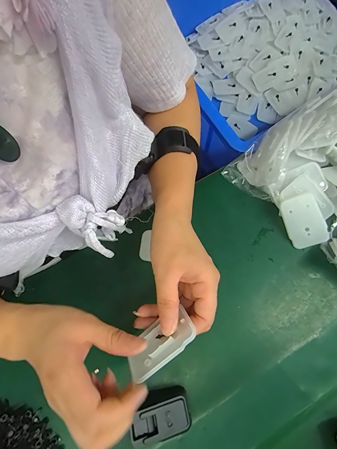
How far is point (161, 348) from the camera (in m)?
0.216
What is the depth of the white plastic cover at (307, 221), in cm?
31.4
